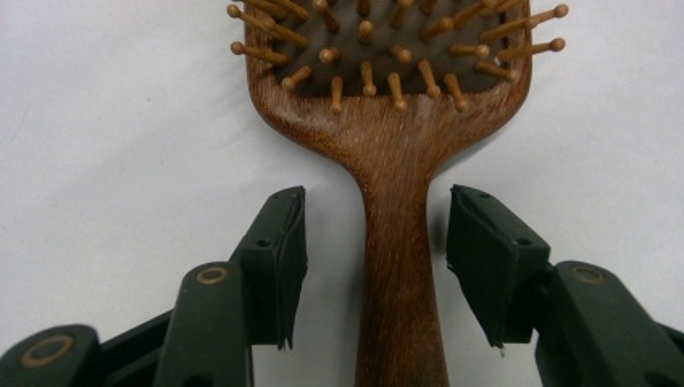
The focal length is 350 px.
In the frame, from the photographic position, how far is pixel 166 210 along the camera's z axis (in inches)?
4.34

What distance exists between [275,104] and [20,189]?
92 mm

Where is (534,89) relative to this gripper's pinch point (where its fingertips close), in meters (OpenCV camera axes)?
(0.053, -0.041, 0.000)

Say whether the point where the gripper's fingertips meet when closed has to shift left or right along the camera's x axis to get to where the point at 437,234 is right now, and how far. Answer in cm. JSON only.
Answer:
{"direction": "right", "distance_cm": 1.9}

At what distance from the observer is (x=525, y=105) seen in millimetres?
113

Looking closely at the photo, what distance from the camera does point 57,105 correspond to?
0.113 m

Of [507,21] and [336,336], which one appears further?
[336,336]

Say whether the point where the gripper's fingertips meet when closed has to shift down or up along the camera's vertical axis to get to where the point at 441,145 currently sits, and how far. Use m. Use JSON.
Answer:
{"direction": "up", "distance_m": 0.019}

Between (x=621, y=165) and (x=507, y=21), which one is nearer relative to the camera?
(x=507, y=21)

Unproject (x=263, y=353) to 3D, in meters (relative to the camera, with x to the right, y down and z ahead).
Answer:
(-0.024, 0.048, 0.105)

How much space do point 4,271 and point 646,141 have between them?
20.8cm

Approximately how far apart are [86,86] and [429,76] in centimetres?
11.0

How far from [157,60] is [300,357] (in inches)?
4.16

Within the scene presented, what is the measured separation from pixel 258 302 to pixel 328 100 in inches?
1.95

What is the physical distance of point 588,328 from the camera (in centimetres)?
5.2

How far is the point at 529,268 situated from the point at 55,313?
13.3cm

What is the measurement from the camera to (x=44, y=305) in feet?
0.354

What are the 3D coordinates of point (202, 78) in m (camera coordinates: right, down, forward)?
(-0.046, -0.038, 0.114)

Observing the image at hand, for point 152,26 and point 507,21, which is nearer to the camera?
point 507,21

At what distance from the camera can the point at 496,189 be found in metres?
0.110

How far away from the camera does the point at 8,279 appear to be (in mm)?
109

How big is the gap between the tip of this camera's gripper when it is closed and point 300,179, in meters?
0.026

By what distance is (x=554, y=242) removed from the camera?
109mm

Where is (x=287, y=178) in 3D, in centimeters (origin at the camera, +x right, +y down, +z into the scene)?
(-1.7, -0.5, 11.1)

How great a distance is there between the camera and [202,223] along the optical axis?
110 mm
